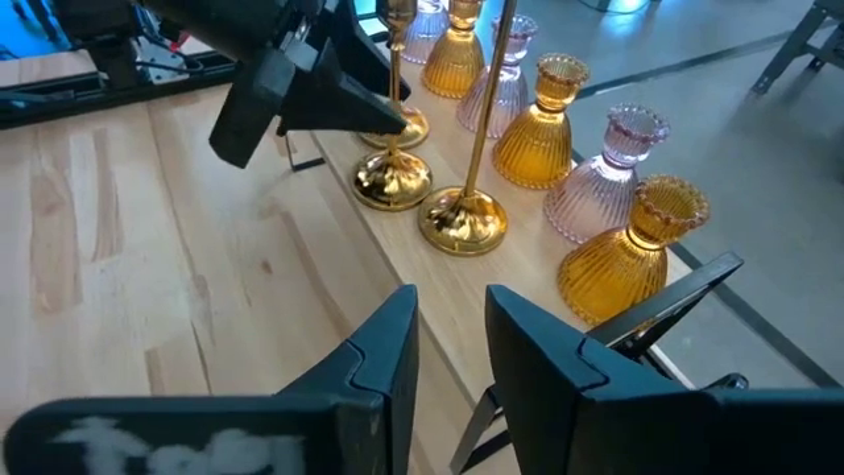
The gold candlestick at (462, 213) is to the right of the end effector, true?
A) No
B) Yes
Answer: B
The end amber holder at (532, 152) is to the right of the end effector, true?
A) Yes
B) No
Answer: A
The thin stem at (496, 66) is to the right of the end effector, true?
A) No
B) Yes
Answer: B
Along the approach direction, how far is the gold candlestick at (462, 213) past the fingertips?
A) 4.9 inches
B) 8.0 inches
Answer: B
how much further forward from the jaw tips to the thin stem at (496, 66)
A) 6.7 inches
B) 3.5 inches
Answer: A
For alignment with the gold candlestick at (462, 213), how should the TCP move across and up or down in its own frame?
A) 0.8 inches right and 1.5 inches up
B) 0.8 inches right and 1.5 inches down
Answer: B
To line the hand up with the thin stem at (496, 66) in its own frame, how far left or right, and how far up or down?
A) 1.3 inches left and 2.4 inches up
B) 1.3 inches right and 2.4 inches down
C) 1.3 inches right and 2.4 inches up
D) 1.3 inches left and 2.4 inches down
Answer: C
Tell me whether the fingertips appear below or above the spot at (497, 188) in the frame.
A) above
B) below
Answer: B
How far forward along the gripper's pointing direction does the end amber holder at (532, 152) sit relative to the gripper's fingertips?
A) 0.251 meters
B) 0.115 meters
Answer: A
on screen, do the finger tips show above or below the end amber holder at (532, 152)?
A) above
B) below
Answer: B
